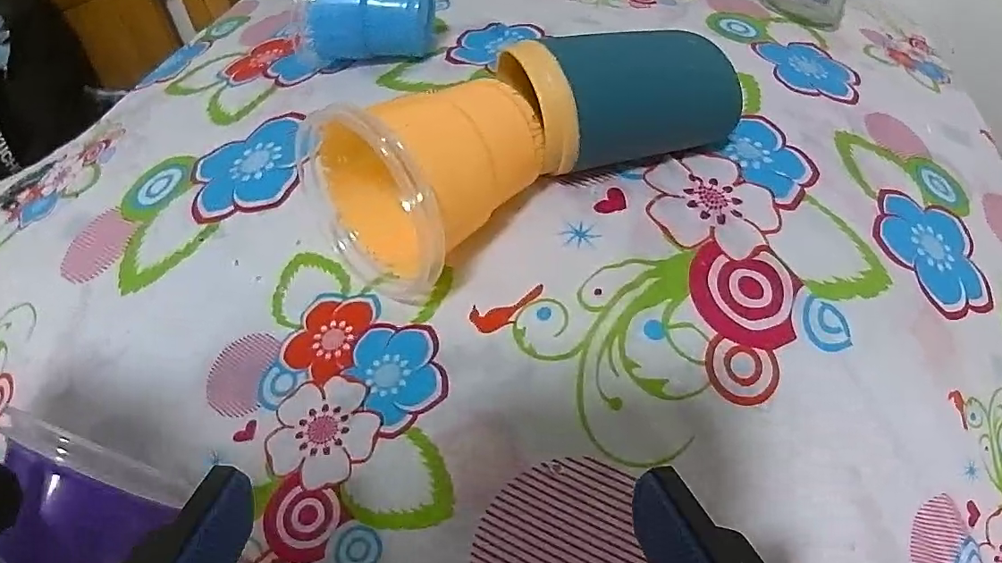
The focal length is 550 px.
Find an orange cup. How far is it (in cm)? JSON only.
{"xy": [413, 172], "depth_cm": 16.7}
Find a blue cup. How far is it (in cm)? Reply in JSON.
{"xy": [358, 15], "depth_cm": 29.8}
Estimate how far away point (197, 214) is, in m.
0.27
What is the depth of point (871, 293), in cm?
18.4
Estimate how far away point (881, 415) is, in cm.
15.5
